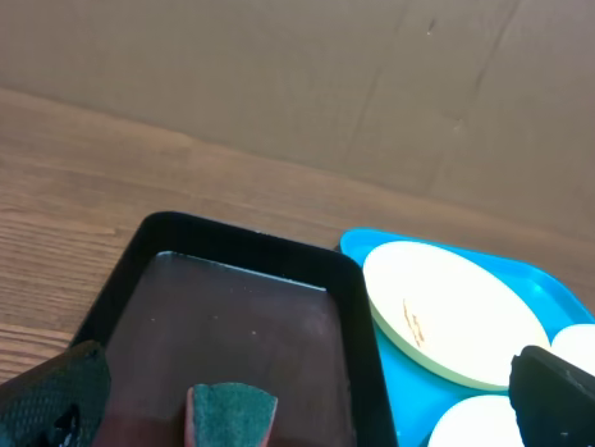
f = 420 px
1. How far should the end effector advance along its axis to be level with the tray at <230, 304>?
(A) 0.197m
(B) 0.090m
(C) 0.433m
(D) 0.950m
A
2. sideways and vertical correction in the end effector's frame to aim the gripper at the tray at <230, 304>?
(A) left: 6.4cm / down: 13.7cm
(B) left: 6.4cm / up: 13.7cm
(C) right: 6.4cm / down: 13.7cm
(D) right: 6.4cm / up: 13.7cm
A
